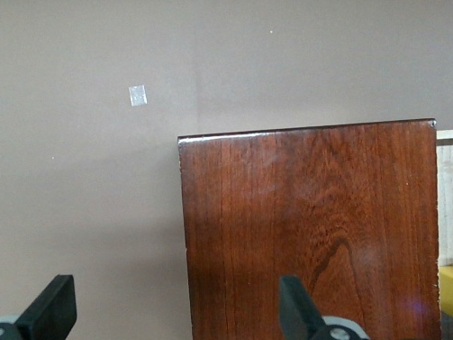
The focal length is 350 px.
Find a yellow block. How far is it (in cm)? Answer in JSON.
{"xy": [450, 277], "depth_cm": 41.5}
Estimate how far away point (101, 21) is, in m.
0.544
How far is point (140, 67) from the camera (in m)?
0.548
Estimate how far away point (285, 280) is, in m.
0.143
